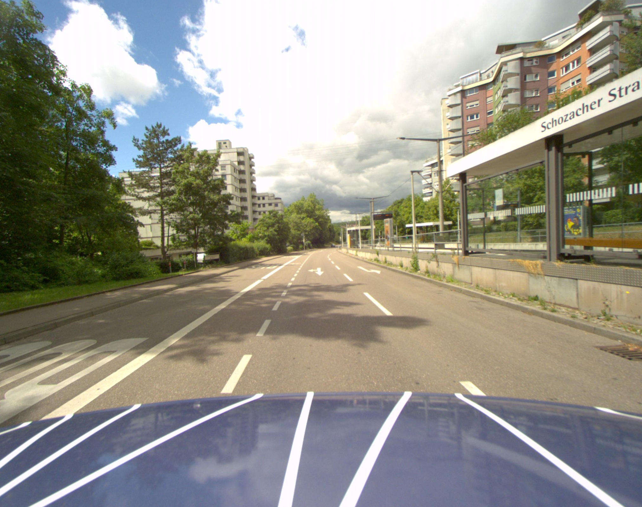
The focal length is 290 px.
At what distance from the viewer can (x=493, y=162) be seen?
753 cm

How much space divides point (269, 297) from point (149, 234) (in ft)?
201

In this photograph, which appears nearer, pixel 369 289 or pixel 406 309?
pixel 406 309

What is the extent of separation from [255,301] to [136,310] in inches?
131

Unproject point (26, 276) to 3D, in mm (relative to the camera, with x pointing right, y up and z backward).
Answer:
(-13663, -1045, -12929)

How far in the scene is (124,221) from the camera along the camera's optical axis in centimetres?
1836

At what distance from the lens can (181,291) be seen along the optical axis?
37.1 feet

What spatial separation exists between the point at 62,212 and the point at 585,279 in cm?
2334

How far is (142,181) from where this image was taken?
74.8 feet

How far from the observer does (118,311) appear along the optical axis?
792 centimetres

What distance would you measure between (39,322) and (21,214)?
10366mm

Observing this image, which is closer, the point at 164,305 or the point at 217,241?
the point at 164,305

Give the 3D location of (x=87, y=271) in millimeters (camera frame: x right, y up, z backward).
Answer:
(-11969, -901, -14360)

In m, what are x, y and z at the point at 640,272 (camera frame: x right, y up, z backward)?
(5.71, -0.34, -5.39)

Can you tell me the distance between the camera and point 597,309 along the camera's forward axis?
5143mm

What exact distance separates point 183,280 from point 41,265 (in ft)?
23.4

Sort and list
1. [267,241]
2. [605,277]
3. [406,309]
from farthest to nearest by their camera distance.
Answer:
1. [267,241]
2. [406,309]
3. [605,277]

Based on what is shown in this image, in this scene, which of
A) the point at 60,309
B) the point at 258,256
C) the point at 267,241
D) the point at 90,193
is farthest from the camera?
the point at 267,241

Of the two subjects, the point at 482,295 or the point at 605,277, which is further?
the point at 482,295

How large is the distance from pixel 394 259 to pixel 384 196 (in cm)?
3713

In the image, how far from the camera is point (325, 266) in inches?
884

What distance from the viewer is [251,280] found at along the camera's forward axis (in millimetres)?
14274

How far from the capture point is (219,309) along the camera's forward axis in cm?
789
